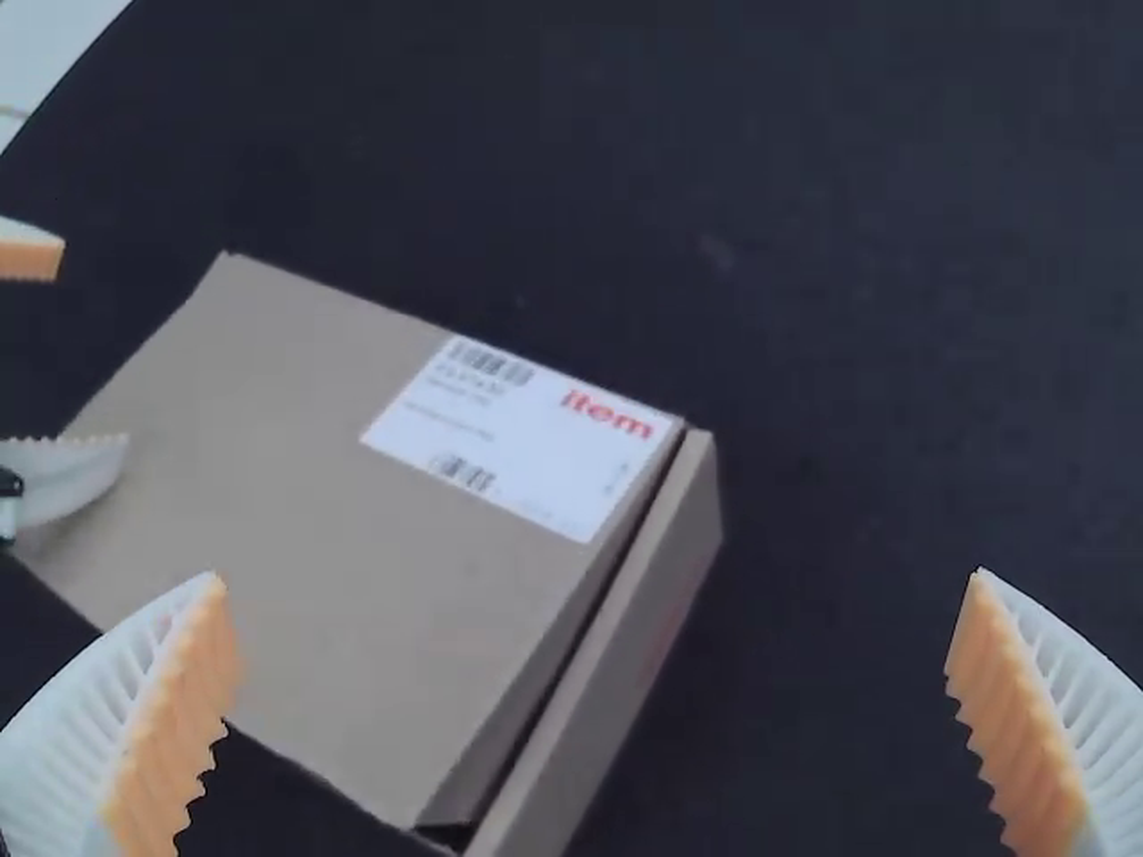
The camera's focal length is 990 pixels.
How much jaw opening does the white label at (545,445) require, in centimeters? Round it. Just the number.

4

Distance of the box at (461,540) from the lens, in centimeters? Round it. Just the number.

25

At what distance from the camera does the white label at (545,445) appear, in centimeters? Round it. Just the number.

26

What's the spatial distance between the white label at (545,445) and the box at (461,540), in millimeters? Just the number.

33

